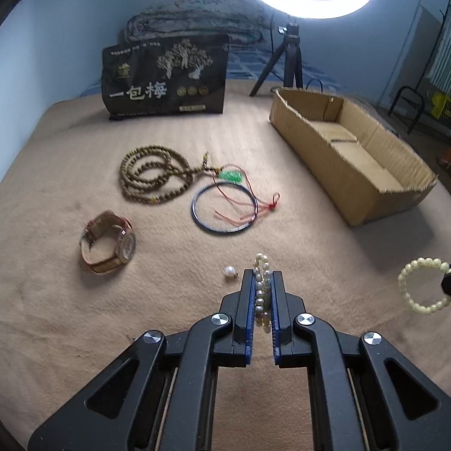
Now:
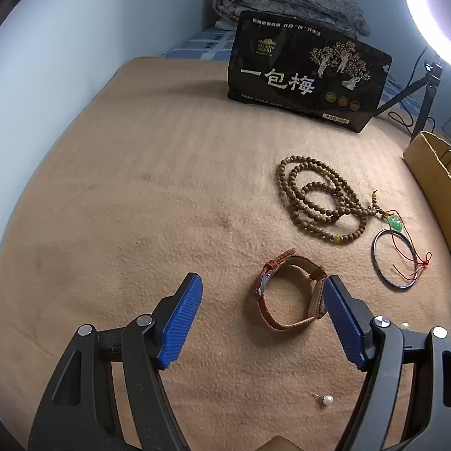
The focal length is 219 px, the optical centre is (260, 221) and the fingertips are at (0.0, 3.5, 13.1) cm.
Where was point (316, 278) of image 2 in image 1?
[124, 230]
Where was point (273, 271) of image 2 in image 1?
[90, 227]
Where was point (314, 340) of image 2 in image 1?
[125, 283]
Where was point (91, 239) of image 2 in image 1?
[12, 235]
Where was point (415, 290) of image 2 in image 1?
[254, 233]
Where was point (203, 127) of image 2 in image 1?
[83, 146]
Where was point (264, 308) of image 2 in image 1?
[81, 254]
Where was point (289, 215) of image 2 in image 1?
[122, 191]
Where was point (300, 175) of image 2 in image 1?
[140, 160]
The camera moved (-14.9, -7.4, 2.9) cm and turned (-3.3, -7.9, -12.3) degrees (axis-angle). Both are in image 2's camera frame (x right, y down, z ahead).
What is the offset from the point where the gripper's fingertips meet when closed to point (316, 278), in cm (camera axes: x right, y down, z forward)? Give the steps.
Same point in image 1: (124, 230)
Lens distortion: too large to triangulate
Depth ≈ 17.0 cm
Right of the camera ≈ 4.5 cm
Down from the camera ≈ 4.6 cm
From the fingertips = (right, down, depth) − fingertips = (4.5, 4.6, 17.0) − (0.0, 3.5, 13.1) = (4.5, 1.1, 3.9) cm
If I closed now, would that point be between the fingertips? no
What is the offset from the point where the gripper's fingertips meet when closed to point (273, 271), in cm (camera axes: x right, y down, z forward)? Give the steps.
Same point in image 1: (90, 227)
Lens distortion: too large to triangulate
Depth ≈ 15.9 cm
Right of the camera = (x − centre x) × depth ÷ focal length = (273 − 260) × 15.9 ÷ 219 = 0.9 cm
Down from the camera = (y − centre y) × depth ÷ focal length = (271 − 221) × 15.9 ÷ 219 = 3.6 cm
From the fingertips = (right, down, depth) − fingertips = (0.9, 3.6, 15.9) − (0.0, 3.5, 13.1) = (0.9, 0.1, 2.8) cm
If I closed now, would that point be between the fingertips? no
